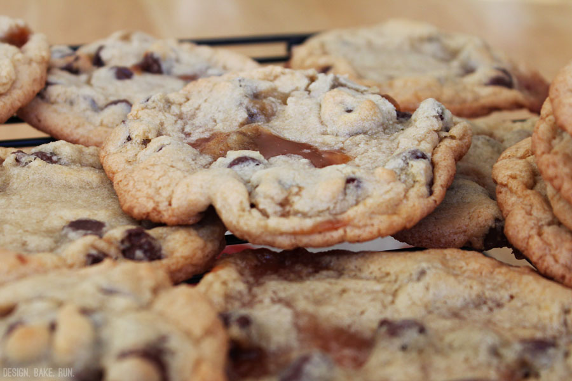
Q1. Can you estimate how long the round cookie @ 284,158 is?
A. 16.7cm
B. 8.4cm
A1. B.

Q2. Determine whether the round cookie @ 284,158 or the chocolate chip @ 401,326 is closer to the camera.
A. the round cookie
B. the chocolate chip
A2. B.

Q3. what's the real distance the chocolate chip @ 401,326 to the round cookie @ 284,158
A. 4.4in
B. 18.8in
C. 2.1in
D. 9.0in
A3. C.

